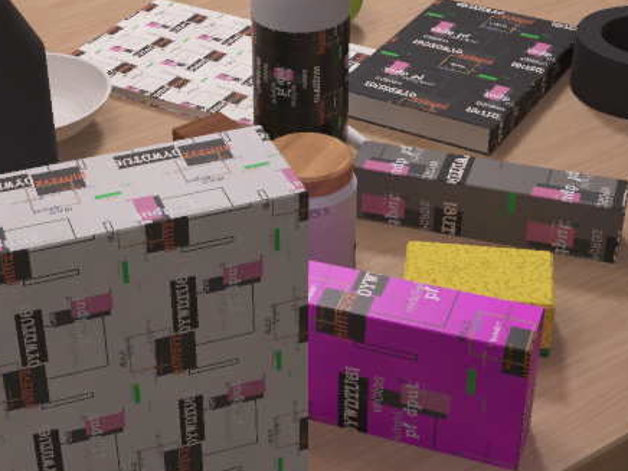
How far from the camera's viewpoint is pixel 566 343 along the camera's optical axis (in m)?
0.793

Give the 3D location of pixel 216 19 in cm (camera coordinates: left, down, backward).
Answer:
(8.9, -20.0, -115.6)

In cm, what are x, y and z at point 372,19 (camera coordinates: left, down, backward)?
(-5.4, -20.1, -117.6)

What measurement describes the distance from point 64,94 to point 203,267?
55.3 cm

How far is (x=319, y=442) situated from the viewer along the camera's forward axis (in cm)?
71.8

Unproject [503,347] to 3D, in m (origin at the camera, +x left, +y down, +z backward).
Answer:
(-0.096, 0.057, -0.658)

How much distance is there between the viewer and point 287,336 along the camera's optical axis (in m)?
0.563

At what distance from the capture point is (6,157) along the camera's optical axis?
59.4cm

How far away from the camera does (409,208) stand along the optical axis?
88.4 cm

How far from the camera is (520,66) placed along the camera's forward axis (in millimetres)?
1043

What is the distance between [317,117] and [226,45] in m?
0.248

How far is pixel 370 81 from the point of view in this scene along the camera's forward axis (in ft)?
3.356

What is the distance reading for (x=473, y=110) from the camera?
3.226 ft

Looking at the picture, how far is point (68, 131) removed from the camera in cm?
95.7

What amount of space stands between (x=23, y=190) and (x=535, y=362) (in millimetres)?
300
